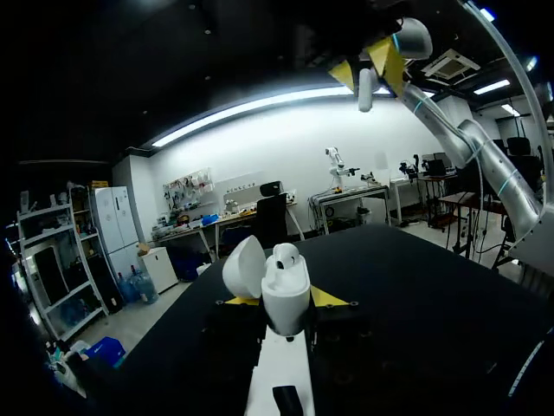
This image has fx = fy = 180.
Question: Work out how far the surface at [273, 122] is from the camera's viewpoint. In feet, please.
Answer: Roughly 9.6 ft from the viewpoint.

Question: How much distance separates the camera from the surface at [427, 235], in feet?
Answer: Maybe 6.5 ft.

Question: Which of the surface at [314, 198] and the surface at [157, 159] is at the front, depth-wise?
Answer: The surface at [314, 198] is nearer the lens.

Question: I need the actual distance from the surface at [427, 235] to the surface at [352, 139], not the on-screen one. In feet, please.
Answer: 6.6 ft or so.

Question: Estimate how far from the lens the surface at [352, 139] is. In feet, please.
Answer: 9.5 ft, roughly.

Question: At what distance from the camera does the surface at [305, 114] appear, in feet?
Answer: 9.4 ft, roughly.

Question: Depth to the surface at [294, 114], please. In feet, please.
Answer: 9.5 ft.

